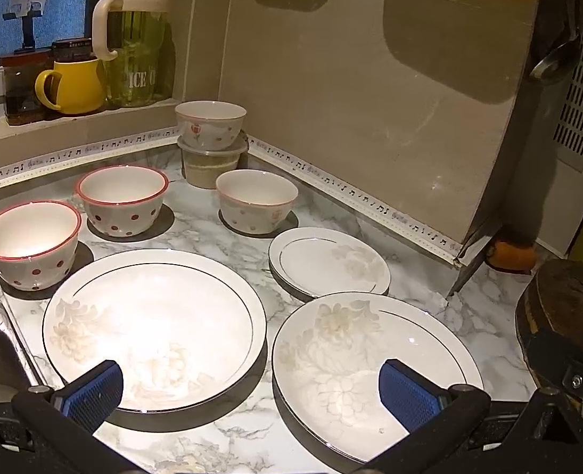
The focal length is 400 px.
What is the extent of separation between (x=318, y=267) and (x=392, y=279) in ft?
0.342

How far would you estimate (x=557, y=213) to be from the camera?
58.5cm

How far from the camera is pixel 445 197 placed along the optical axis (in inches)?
18.98

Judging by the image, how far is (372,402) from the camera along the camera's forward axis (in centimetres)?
33.5

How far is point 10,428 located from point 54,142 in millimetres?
551

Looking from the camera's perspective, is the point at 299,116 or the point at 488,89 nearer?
the point at 488,89

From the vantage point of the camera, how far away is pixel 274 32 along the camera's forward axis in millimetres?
575

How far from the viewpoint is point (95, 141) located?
0.559 meters

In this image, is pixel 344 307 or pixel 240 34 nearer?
pixel 344 307

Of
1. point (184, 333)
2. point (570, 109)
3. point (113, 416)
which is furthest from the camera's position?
point (570, 109)

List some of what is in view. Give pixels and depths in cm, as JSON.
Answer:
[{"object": "marble bench", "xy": [203, 438], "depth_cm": 28.2}]

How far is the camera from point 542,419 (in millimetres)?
74

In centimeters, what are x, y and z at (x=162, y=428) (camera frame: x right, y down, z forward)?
(-10.1, 15.2, 27.9)

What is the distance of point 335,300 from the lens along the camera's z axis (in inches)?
16.18

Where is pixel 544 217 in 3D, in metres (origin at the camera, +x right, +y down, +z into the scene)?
(0.449, -0.043, 0.604)

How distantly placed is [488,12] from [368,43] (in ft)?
0.563

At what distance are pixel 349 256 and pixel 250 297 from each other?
199mm

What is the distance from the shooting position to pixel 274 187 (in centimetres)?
58.8
